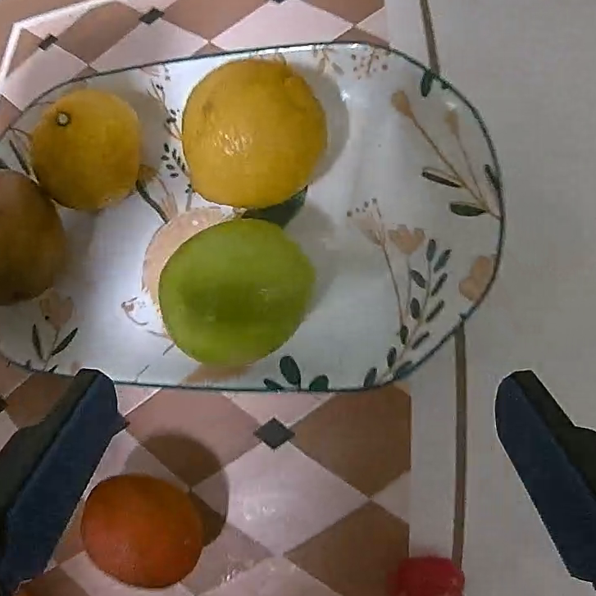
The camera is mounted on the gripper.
Moving from the brown fruit at <3, 237> to the green fruit at <236, 292>, does the horizontal pixel coordinate increase?
A: yes
B: no

A

If the goal is to get the plate at <460, 137> farther from the photo's vertical midline, should I tap its right or left side?
A: right
B: left

B

After rotating the image 360 degrees, does the brown fruit at <3, 237> appear to the left of the green fruit at <236, 292>?
A: yes
B: no

A

